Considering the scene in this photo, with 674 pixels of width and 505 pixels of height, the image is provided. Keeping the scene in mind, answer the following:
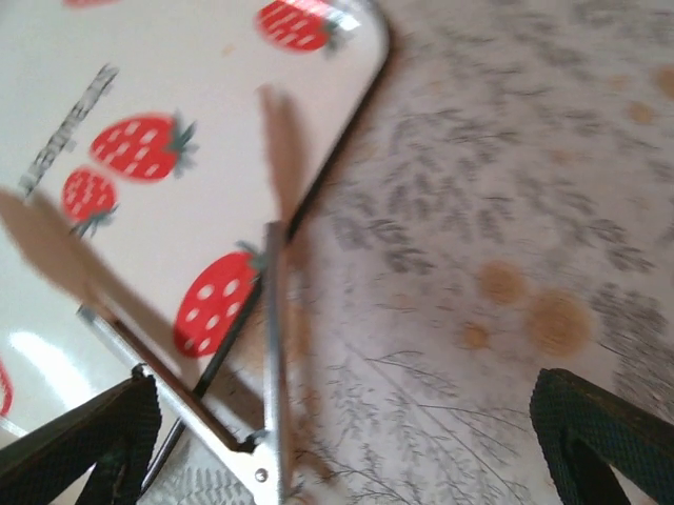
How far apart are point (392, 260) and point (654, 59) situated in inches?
9.67

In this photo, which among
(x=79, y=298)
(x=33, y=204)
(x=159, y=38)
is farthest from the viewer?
(x=159, y=38)

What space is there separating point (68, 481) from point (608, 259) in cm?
29.1

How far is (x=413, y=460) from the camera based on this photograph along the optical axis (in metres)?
0.228

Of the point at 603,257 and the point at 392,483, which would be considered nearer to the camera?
the point at 392,483

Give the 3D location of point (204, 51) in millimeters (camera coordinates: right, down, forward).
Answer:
(-90, -138, 273)

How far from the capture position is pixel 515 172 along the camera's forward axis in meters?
0.269

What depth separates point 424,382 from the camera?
0.779ft

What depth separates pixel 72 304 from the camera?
0.769ft

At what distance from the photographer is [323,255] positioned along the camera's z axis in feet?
0.824

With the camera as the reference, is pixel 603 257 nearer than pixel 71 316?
No

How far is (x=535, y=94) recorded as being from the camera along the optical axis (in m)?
0.282

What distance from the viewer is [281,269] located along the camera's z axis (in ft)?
0.755

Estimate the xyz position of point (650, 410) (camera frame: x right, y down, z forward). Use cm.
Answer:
(18.4, 9.1, 23.9)

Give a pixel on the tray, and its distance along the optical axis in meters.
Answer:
(158, 73), 0.269 meters

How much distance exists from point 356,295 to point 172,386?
0.368 feet

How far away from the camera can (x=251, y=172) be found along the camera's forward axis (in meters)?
0.256

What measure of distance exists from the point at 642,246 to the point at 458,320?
133mm
